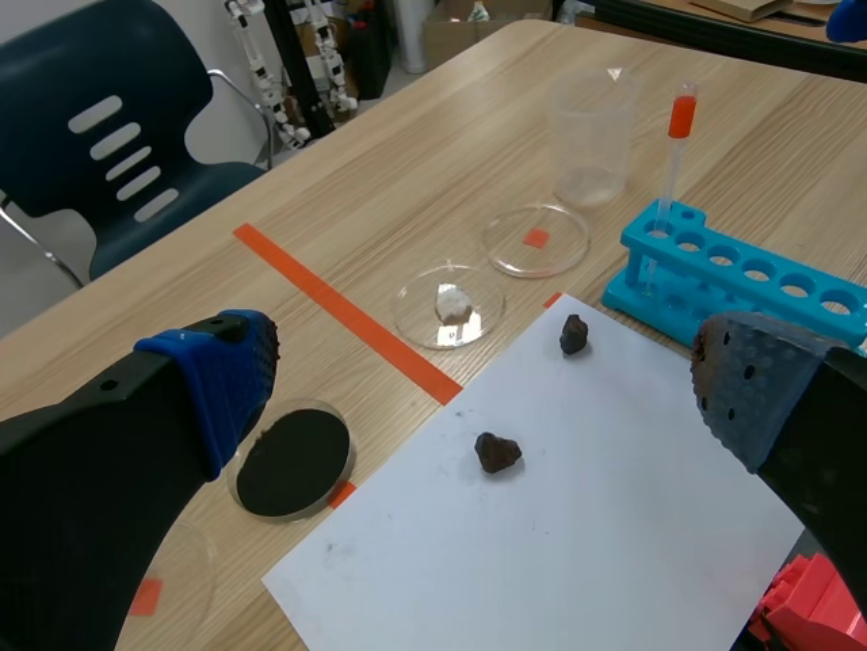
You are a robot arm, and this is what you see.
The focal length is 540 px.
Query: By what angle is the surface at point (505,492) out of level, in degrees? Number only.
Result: 0
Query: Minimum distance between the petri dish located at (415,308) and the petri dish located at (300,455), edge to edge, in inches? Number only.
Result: 3
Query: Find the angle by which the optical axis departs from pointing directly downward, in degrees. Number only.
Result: 42
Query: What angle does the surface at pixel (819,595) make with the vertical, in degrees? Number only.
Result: 60
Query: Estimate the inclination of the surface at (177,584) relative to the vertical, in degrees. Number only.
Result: 90
